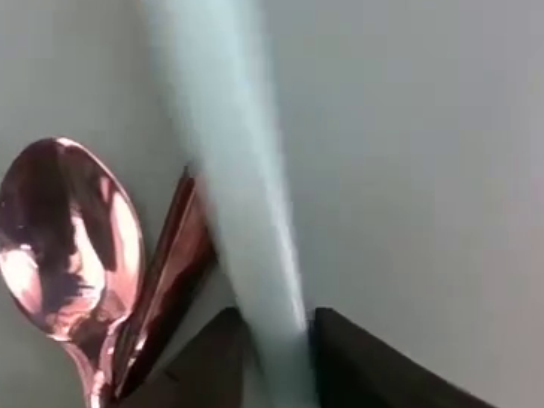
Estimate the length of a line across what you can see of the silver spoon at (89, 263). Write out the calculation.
True span ~ 2.5 cm
Edge pixels: (21, 309), (140, 230)
Apparent span = sqrt((140 - 21)**2 + (309 - 230)**2) = 143 px
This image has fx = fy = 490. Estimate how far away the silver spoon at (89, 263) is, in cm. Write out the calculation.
Depth = focal length * true span / apparent span = 490 * 2.5 / 143 = 8.6 cm
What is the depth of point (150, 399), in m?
0.066
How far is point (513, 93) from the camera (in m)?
0.099
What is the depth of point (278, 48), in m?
0.096
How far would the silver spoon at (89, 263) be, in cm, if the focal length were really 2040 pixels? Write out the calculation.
Depth = focal length * true span / apparent span = 2040 * 2.5 / 143 = 35.7 cm
